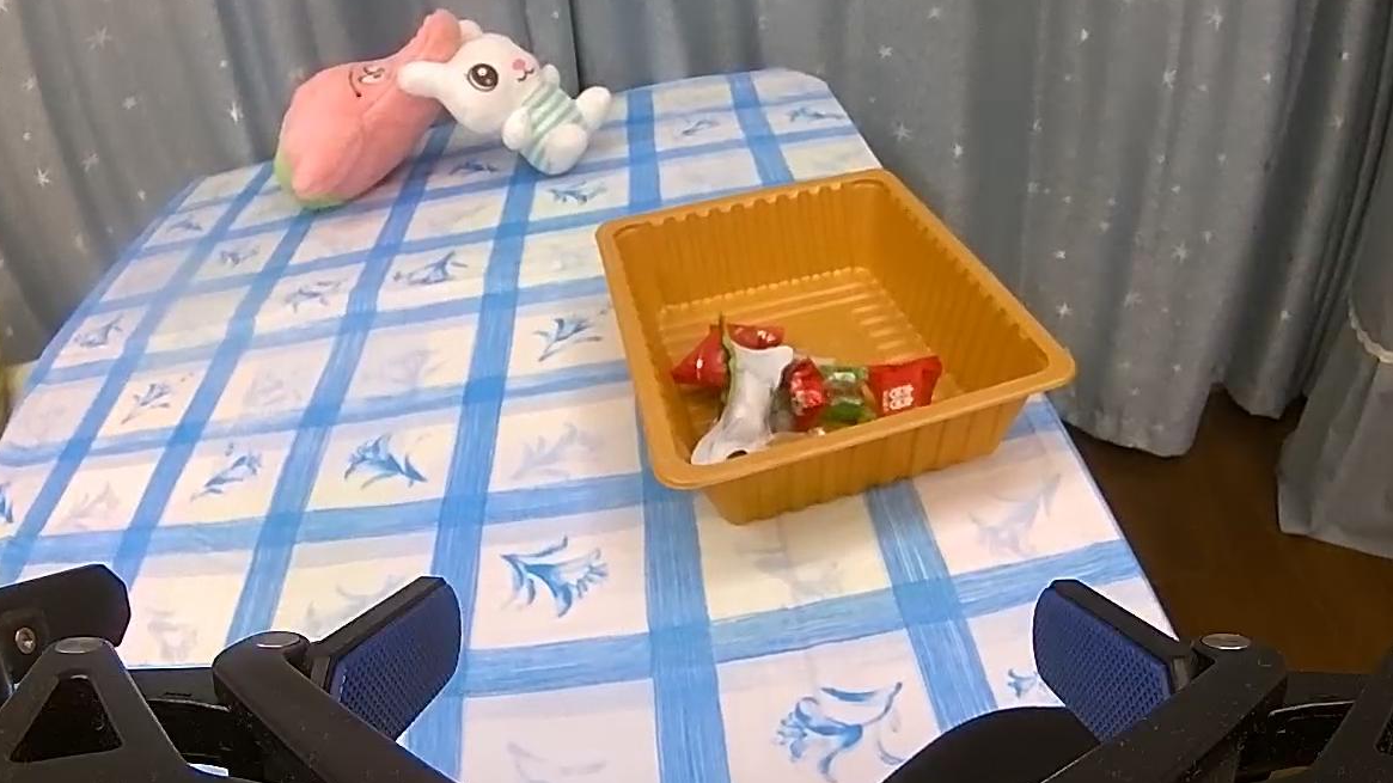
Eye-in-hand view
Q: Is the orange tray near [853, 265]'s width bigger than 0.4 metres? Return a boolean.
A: false
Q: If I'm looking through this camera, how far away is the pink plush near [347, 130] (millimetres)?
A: 767 millimetres
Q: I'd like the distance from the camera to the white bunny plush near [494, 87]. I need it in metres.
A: 0.759 metres
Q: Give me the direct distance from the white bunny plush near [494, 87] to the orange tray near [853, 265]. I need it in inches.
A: 14.6 inches
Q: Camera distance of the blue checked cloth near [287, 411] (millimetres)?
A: 570 millimetres
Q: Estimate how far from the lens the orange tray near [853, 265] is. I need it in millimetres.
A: 641 millimetres
